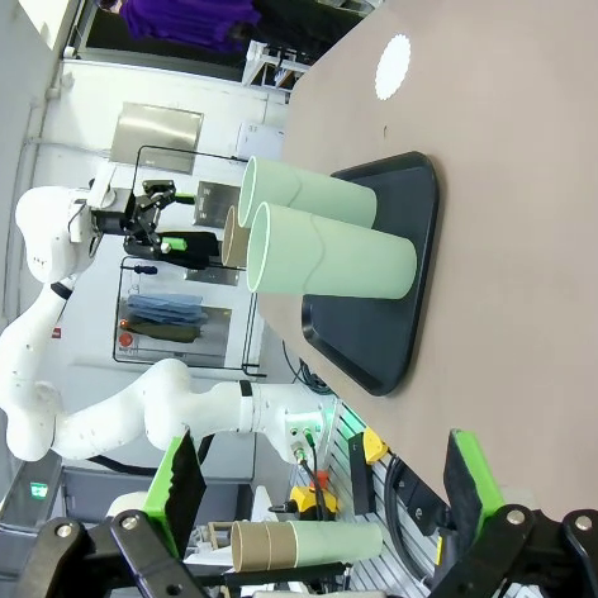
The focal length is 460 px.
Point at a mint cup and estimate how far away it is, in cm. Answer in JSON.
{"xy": [273, 183], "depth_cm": 48.9}
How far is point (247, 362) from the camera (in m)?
4.453
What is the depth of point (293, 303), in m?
0.833
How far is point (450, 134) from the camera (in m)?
0.416
